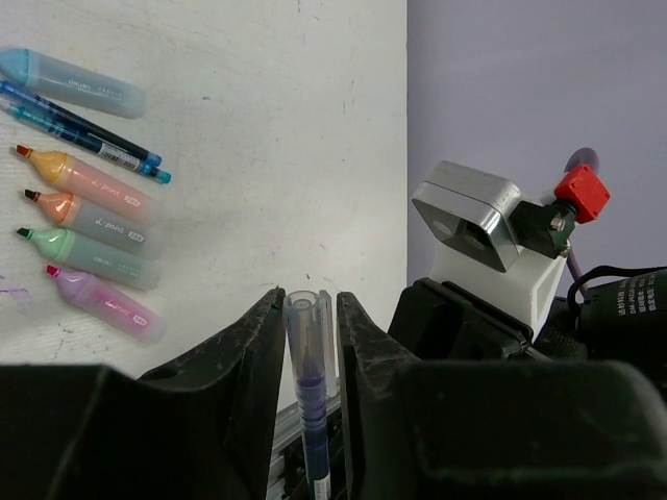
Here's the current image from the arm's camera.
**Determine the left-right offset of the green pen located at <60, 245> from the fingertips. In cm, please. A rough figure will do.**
17 centimetres to the left, more or less.

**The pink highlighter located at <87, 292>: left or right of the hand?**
Looks like left.

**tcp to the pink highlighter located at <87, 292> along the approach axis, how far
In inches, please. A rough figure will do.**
Something like 3 inches.

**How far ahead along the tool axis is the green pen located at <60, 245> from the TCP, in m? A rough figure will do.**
0.09 metres along the approach axis.

